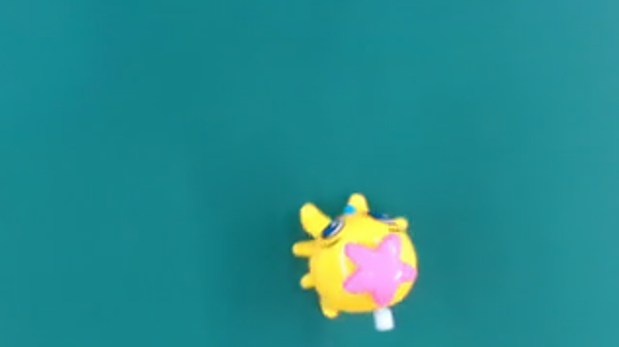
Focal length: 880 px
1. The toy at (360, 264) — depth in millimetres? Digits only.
408
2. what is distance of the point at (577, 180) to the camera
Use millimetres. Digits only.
446
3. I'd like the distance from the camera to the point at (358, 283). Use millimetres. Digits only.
408
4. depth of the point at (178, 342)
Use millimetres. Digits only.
424
